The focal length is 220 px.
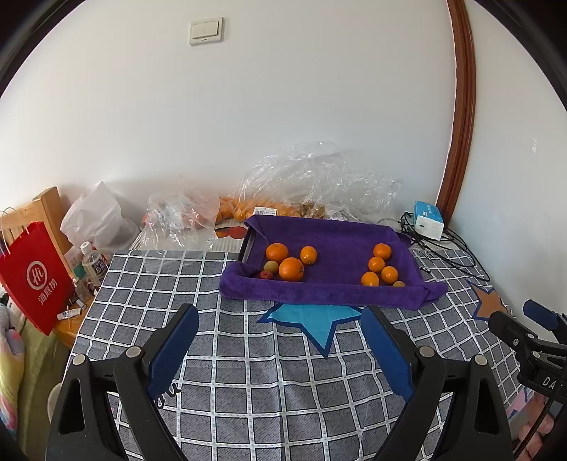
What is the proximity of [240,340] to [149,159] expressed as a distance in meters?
0.559

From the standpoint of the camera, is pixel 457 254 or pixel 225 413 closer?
pixel 225 413

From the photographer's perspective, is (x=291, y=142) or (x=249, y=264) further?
(x=291, y=142)

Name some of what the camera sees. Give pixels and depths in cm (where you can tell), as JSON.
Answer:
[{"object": "purple towel", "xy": [330, 294], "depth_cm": 32.5}, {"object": "red paper bag", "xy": [34, 277]}, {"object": "small red fruit", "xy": [265, 275], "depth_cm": 35.5}, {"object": "blue tissue pack", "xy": [429, 220], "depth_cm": 50.2}, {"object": "small greenish-brown fruit", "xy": [399, 284], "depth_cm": 34.2}]

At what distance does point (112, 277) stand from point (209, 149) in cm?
40.0

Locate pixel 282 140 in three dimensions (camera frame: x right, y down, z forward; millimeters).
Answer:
(7, -279, 529)

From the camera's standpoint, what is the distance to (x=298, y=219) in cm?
48.4

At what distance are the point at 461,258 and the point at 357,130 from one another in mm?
462

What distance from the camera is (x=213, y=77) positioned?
0.416 meters

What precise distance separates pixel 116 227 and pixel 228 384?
0.526 meters

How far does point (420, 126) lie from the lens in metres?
0.500

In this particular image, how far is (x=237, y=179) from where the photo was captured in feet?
1.887

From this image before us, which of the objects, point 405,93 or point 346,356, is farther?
point 405,93

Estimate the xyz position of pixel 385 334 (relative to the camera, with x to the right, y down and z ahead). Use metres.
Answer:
(0.046, 0.039, 0.082)

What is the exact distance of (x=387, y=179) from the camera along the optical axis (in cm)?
49.3

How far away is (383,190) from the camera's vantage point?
506 mm

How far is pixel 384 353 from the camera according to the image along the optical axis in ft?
0.265

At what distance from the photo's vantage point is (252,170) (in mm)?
516
